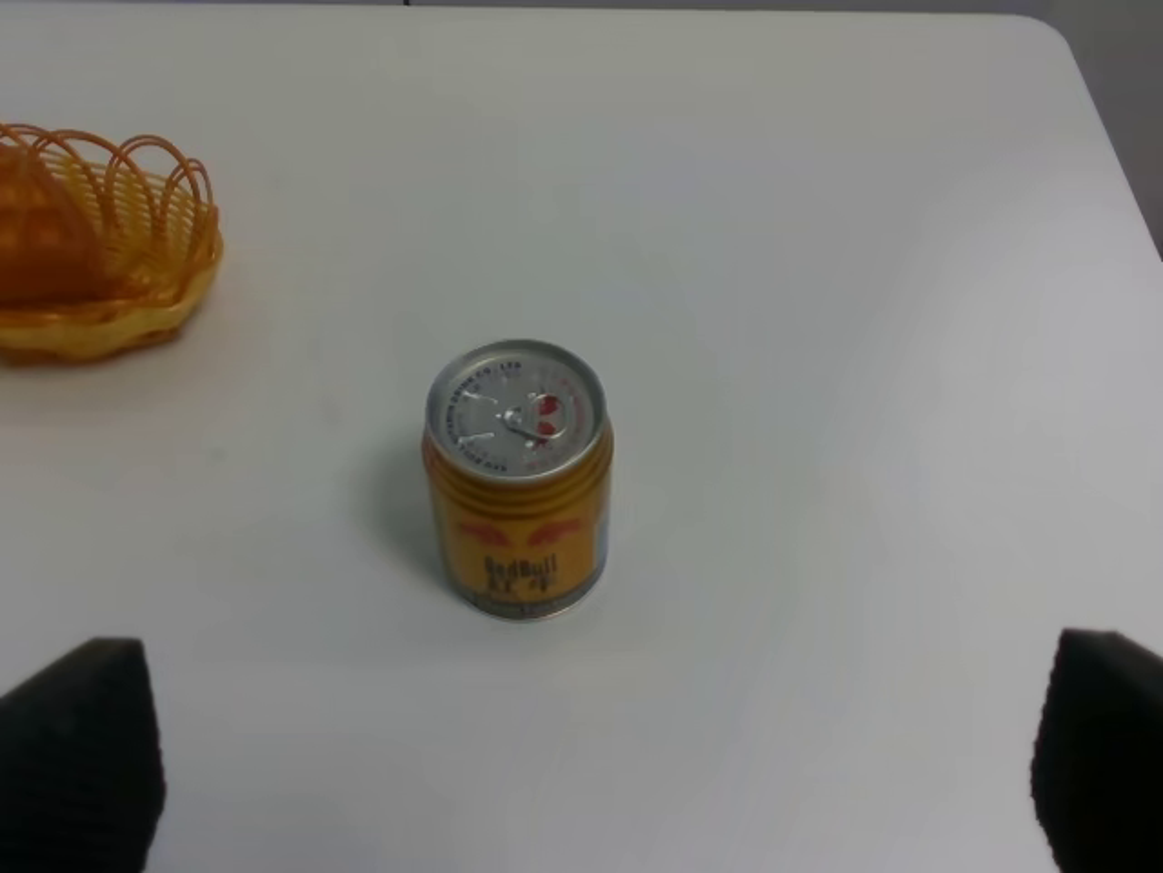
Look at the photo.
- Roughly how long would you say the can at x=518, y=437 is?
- 10.3 cm
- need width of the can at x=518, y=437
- 6.0 cm
